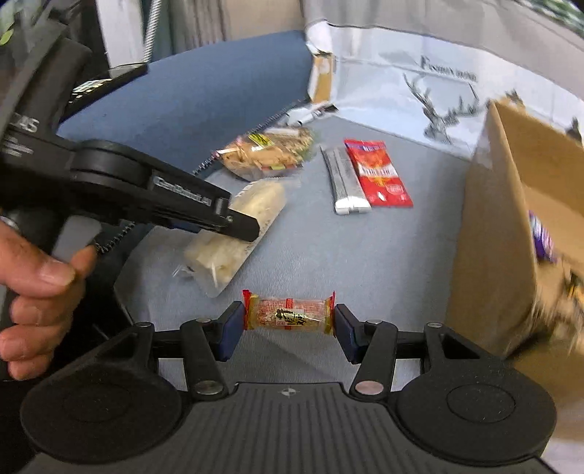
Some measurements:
- What depth would a depth sensor at the camera report for the spot at pixel (131,82)?
- 22.6 centimeters
- So how far is the spot at pixel (477,99) from the spot at pixel (348,75)?
- 29.0 centimeters
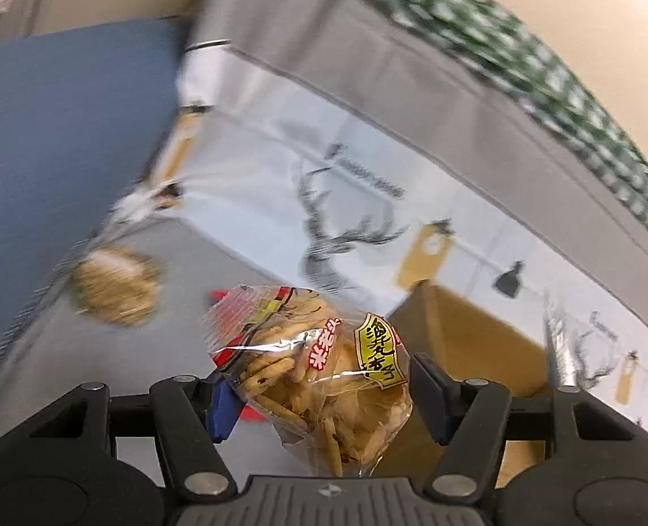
- What depth would a depth sensor at the camera report for the spot at pixel (77,226)?
- 30.6 centimeters
- So how far is the spot at pixel (127,121) from the spot at pixel (328,255)?
- 35.3 centimeters
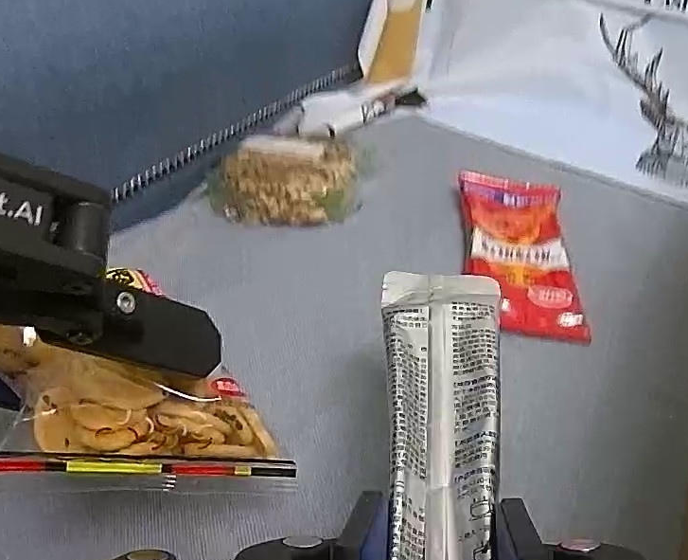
- What depth would a depth sensor at the camera report for the spot at pixel (521,129)?
- 53.7 centimeters
- So how far is the spot at pixel (611,17) from the spot at pixel (396,187)?
- 28.7 centimeters
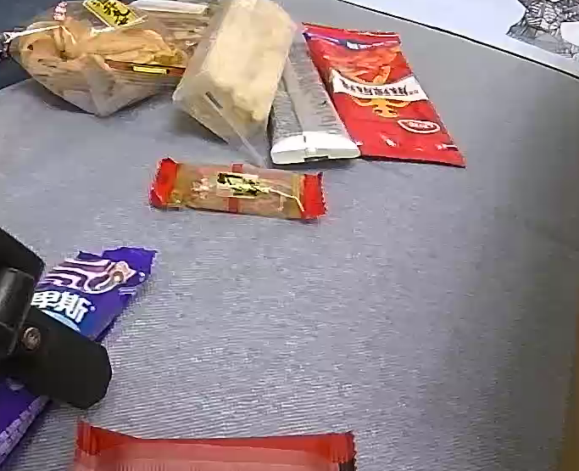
- What depth would a depth sensor at the camera report for the spot at pixel (45,217)?
- 25.1 centimeters
- So how far is the spot at pixel (260,38) from the spot at pixel (375,47)?
- 9.7 centimeters
